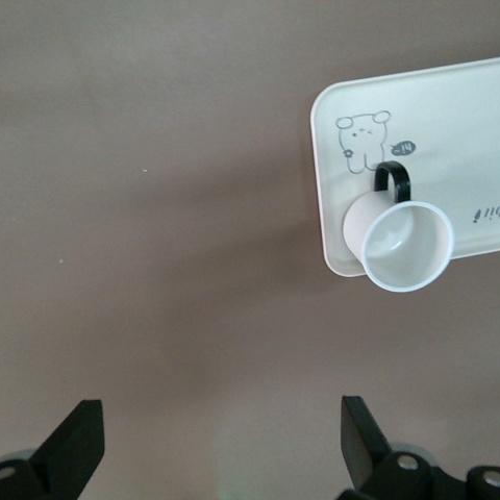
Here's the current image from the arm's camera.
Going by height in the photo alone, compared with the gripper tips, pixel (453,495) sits lower.
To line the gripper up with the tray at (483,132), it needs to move 10.8 in right.
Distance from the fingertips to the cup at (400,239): 14.9 in.
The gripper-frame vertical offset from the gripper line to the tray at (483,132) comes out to 6.8 in up.
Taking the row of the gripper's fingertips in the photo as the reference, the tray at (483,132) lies above it.
